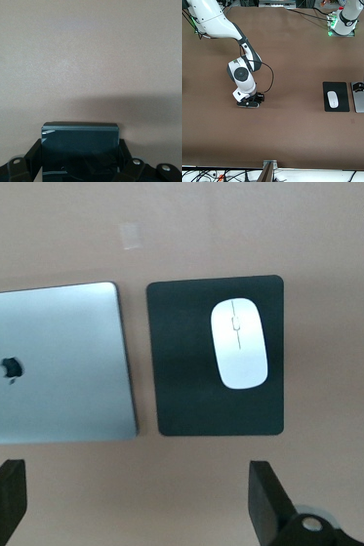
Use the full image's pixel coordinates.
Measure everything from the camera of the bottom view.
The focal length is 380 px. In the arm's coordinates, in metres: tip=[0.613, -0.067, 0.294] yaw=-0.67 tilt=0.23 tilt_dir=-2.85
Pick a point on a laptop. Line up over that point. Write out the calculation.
Laptop: at (18, 371)
Going straight down, the gripper lands at: (186, 308)
Offset right in the image ~ -0.223 m
Offset up in the image ~ -0.085 m
Image right, in the arm's axes = (cos(yaw), sin(yaw)) = (cos(-0.67), sin(-0.67)) = (0.784, -0.621)
Image up, in the arm's axes = (-sin(yaw), cos(yaw)) = (0.621, 0.784)
Move = offset right * image right + offset up * image up = -0.223 * (0.784, -0.621) + (-0.085) * (0.621, 0.784) = (-0.228, 0.072) m
New position = tip + move = (0.613, -0.067) + (-0.228, 0.072) = (0.385, 0.005) m
Length of the move = sqrt((-0.228)**2 + 0.072**2) = 0.239 m
Lined up already (within 0.02 m)? 0.239 >= 0.02, so no
